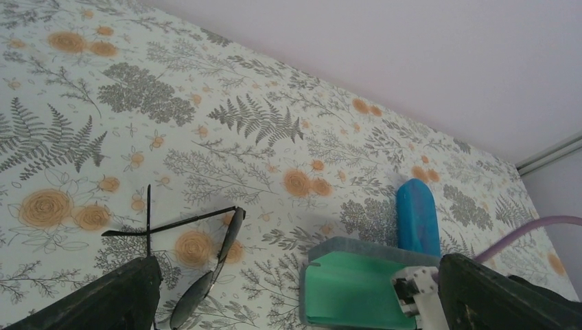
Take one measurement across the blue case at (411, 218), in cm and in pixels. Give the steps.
Physical span ≈ 6.2 cm
Endpoints: (397, 219), (436, 217)
Apparent span = sqrt((436 - 397)^2 + (219 - 217)^2) = 39 px
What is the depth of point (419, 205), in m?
0.474
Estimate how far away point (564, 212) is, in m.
0.695
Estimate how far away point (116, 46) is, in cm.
42.4
